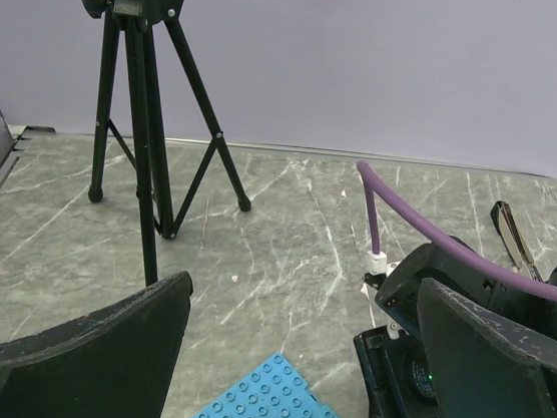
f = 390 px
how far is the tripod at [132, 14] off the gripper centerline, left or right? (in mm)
141 millimetres left.
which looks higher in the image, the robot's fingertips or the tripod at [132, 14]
The tripod at [132, 14].
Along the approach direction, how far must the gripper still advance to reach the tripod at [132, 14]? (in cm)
24.1 centimetres.
